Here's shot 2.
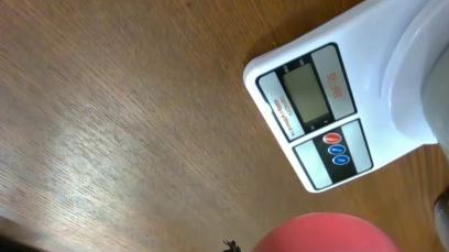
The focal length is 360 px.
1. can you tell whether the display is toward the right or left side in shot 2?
Right.
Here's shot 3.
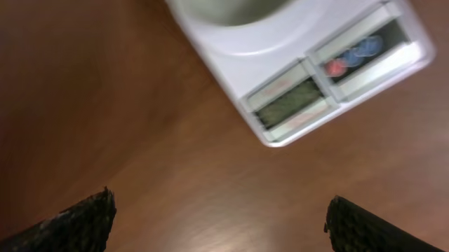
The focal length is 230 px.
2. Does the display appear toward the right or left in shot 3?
Right.
